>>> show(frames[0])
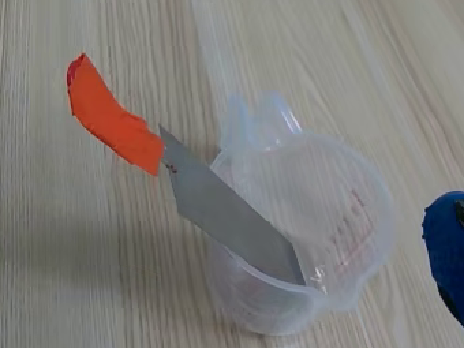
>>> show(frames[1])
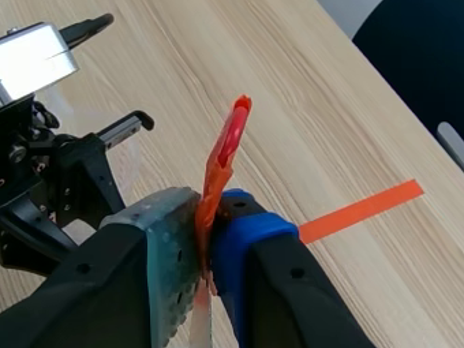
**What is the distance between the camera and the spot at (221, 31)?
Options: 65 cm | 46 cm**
65 cm

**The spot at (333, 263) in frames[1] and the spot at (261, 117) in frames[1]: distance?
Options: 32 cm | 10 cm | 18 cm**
18 cm

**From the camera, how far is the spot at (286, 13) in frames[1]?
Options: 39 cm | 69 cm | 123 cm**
69 cm

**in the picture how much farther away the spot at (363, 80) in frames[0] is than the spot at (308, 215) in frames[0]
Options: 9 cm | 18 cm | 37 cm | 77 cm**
9 cm

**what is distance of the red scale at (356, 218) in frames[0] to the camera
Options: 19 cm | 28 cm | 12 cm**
28 cm

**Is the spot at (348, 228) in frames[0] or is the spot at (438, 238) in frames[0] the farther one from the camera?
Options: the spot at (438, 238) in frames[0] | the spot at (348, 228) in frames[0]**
the spot at (348, 228) in frames[0]

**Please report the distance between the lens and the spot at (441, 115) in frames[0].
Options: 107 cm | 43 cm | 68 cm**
43 cm

